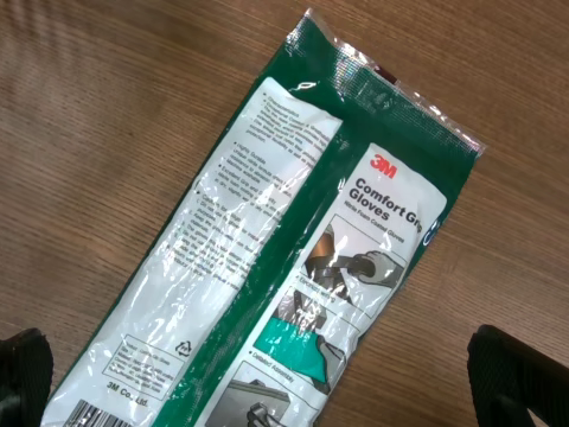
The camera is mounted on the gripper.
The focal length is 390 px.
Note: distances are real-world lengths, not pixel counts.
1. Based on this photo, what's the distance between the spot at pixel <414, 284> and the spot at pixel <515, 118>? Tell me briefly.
Around 132 millimeters, point to point.
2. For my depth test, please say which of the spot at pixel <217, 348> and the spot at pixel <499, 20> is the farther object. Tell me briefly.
The spot at pixel <499, 20> is the farther one.
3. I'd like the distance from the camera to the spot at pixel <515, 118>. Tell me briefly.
The camera is 260 millimeters from the spot at pixel <515, 118>.
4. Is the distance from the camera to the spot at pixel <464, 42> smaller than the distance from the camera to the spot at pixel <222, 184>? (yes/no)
no
